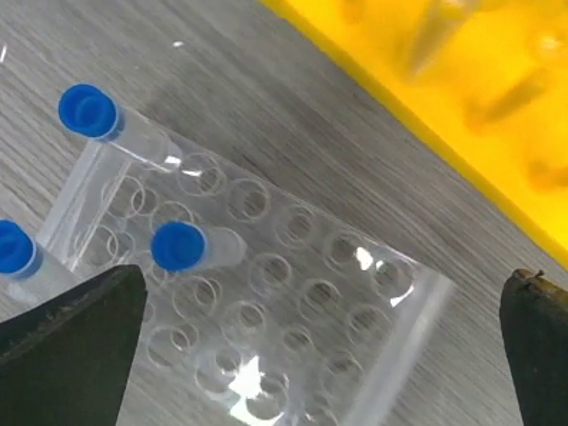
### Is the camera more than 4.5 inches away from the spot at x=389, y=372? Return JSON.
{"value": true}

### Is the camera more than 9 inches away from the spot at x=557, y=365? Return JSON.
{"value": false}

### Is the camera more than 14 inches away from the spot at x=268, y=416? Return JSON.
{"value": false}

